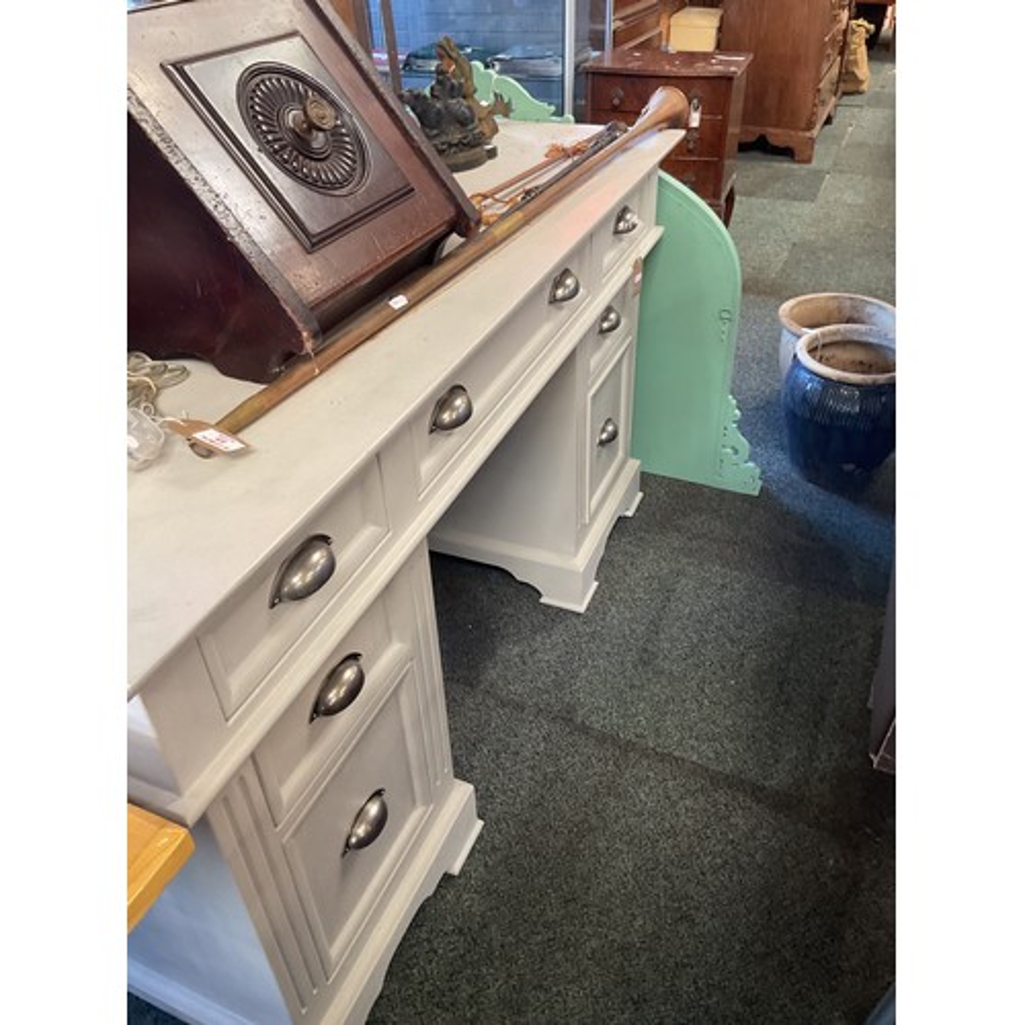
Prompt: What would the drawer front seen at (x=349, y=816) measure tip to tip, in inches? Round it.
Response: About 16in.

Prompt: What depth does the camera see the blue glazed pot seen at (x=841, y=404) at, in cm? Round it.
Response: About 237cm.

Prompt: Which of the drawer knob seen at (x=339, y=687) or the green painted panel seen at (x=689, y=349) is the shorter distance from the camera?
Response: The drawer knob.

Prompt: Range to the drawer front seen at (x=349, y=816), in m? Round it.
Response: About 1.52m.

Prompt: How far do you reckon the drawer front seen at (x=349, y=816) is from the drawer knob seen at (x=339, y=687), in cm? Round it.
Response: About 21cm.

